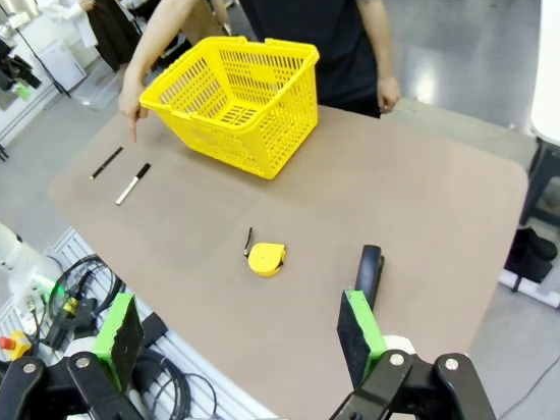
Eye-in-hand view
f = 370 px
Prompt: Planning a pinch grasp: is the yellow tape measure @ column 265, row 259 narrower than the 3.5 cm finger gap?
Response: no

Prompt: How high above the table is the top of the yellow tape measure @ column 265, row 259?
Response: approximately 2.4 cm

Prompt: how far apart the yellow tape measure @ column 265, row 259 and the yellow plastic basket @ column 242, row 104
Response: approximately 47.5 cm

